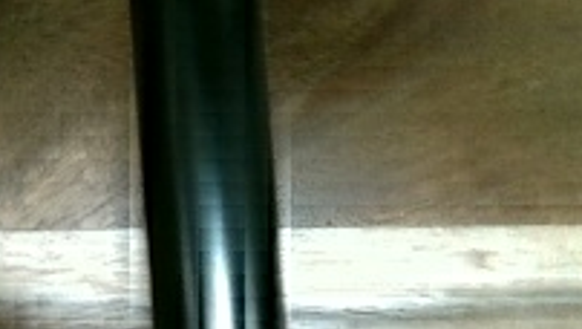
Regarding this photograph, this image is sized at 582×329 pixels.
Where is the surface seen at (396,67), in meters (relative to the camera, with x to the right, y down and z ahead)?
(0.024, -0.023, 0.212)

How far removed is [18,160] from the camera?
19.6cm

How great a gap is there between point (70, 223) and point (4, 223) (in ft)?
0.049

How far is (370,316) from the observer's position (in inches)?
8.21

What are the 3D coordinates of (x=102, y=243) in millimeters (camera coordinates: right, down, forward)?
(-42, 18, 198)

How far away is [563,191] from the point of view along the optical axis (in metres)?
0.217

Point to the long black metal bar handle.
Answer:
[203, 142]

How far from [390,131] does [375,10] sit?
29mm

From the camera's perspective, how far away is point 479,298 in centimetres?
21.3

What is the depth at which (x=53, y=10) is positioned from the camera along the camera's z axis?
0.650 ft

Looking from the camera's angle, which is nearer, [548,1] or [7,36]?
[7,36]

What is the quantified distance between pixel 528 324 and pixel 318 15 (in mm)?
85

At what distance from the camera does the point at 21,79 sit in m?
0.196

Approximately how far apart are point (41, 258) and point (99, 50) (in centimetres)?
4.9

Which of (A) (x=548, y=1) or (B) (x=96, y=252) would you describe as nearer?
(B) (x=96, y=252)

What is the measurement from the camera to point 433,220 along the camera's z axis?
0.694ft

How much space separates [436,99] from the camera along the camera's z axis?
213mm
